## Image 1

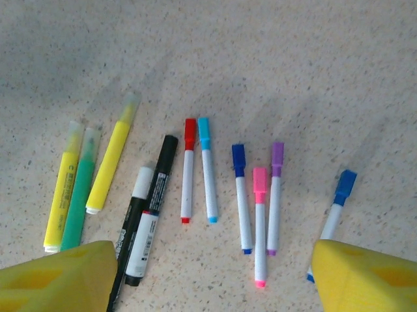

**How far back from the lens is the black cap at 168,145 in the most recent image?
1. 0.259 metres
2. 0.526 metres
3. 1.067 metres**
1. 0.259 metres

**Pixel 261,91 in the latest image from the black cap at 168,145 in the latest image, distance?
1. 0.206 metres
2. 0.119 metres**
2. 0.119 metres

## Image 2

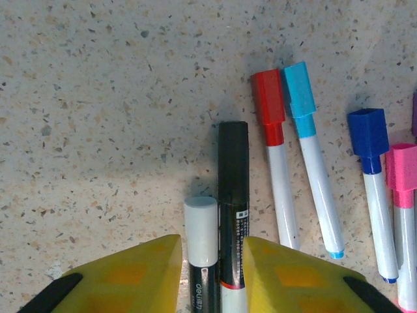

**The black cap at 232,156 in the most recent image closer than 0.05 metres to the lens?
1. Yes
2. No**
2. No

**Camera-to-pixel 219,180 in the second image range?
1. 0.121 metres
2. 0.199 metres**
1. 0.121 metres

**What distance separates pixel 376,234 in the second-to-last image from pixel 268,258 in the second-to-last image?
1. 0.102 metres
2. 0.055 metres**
1. 0.102 metres

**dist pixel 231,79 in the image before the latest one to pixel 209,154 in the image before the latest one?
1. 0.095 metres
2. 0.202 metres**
1. 0.095 metres

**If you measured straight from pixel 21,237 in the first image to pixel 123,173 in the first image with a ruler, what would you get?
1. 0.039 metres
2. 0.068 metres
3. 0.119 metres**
3. 0.119 metres

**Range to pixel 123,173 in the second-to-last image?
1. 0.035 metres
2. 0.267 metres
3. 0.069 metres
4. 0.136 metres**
2. 0.267 metres

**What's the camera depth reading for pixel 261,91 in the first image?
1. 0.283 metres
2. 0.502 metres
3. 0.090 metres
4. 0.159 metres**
1. 0.283 metres

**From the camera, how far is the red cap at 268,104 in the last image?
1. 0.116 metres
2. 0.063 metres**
1. 0.116 metres

